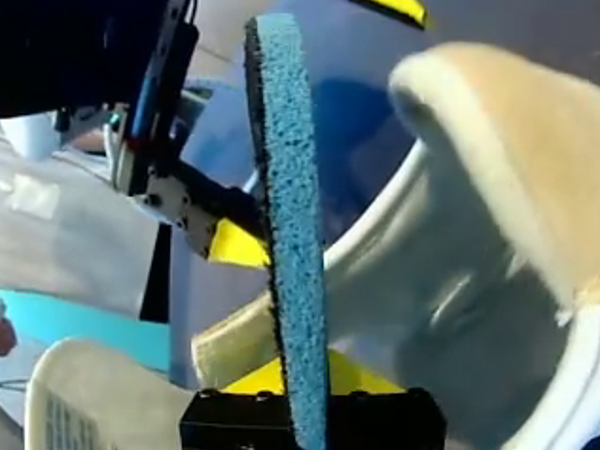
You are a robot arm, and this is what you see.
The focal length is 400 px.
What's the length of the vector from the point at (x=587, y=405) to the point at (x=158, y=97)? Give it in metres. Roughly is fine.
0.17 metres
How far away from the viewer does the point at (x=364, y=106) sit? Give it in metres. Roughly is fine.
0.30 metres
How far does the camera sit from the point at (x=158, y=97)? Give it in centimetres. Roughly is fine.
16 centimetres
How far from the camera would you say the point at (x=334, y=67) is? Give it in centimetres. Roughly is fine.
36 centimetres
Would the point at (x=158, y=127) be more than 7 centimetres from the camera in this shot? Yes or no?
yes
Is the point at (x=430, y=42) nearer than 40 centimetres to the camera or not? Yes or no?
yes
